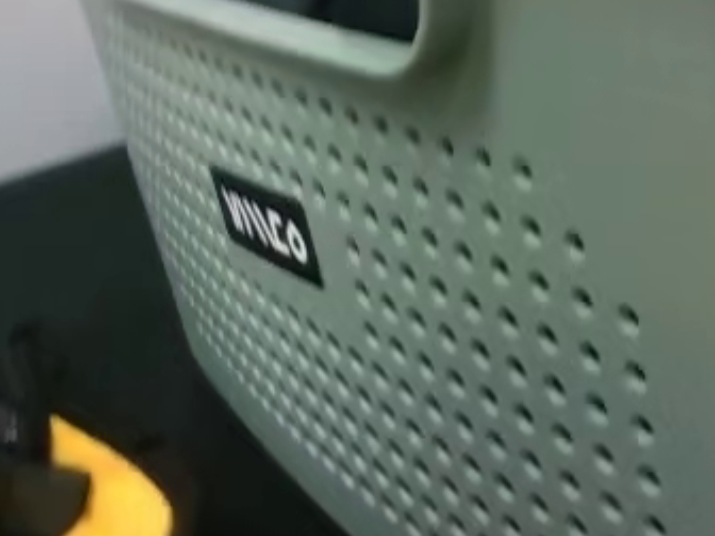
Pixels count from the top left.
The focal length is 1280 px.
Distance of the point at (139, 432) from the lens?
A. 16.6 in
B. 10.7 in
A.
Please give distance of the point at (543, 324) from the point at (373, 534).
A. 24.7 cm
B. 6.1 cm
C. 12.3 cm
C.
